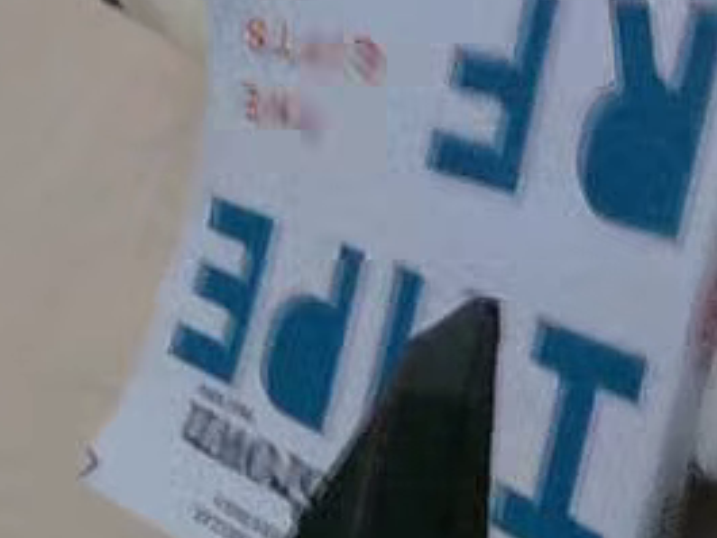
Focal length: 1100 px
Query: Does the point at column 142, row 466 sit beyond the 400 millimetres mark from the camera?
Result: no
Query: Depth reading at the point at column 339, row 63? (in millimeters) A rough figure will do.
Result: about 233 millimetres
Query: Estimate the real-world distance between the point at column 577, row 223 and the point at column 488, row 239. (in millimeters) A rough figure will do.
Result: about 21 millimetres
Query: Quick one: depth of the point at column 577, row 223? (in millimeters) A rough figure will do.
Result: about 186 millimetres
